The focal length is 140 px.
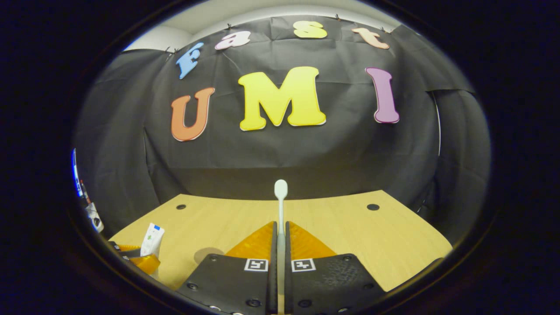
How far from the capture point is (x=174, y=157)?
57.8 centimetres

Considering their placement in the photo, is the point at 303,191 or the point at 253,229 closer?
the point at 253,229

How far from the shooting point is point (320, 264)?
2.41 inches

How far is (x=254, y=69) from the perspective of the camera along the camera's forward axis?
50.3 centimetres

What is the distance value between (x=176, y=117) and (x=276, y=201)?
27.88 inches

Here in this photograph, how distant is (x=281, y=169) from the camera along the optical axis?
0.56 metres

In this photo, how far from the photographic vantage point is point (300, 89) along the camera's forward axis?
0.49 m

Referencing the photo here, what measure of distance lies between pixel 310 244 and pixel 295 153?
18.06 inches

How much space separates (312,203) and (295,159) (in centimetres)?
21.9

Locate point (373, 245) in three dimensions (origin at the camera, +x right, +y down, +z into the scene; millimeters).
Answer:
(255, 265, 251)

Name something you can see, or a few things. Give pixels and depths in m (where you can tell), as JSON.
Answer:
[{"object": "black wall cloth", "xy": [280, 148], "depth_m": 0.543}, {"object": "toothpaste", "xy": [152, 238]}, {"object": "toothbrush", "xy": [280, 205]}]

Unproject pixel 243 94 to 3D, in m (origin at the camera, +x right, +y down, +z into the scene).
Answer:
(-0.163, -0.331, 0.528)

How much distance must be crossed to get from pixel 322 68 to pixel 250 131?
1.483 feet

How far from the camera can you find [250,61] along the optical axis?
1.624ft

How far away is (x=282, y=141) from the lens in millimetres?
538

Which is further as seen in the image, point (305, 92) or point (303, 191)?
point (303, 191)

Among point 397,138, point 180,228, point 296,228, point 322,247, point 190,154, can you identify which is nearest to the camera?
point 322,247

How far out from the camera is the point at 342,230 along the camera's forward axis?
0.35 meters
